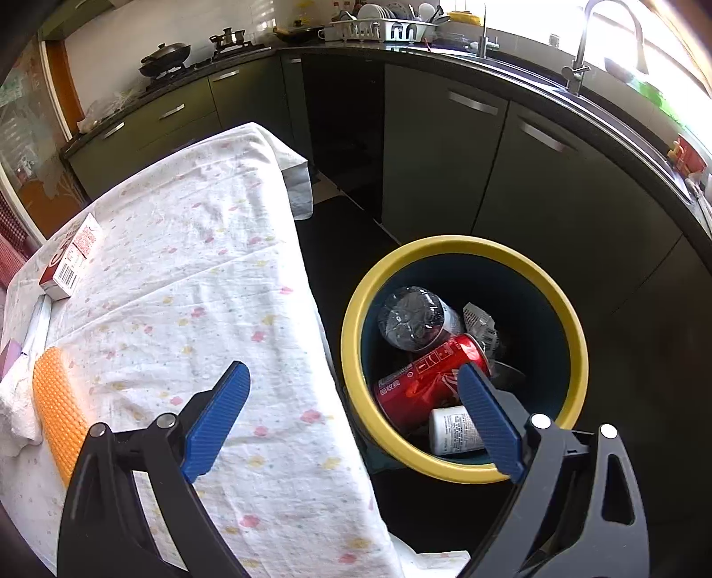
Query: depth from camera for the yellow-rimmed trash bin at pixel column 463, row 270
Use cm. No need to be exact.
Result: 28 cm
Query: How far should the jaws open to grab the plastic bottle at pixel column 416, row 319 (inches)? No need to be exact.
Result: 3 in
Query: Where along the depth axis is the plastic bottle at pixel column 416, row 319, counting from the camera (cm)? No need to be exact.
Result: 24 cm
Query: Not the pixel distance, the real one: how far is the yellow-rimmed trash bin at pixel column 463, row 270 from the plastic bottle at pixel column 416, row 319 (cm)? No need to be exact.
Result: 8 cm
